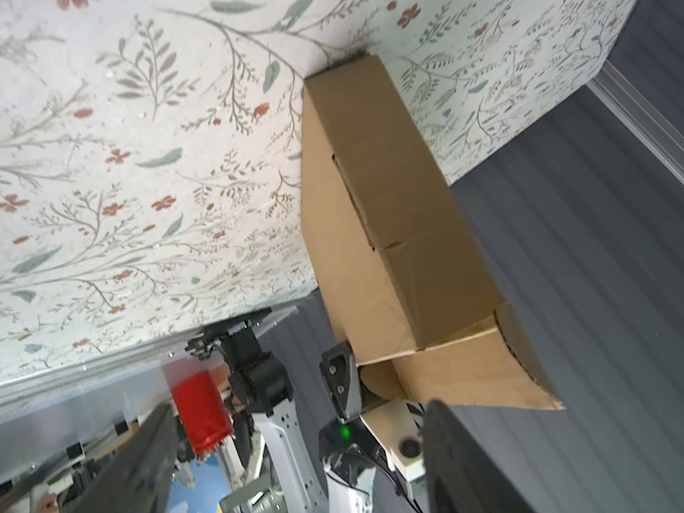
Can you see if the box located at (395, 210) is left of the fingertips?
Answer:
No
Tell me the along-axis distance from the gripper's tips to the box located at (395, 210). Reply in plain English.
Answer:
The approach-axis offset between the TCP and the box located at (395, 210) is 0.129 meters.
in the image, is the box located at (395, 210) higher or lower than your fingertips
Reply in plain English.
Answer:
The box located at (395, 210) is higher in the image.
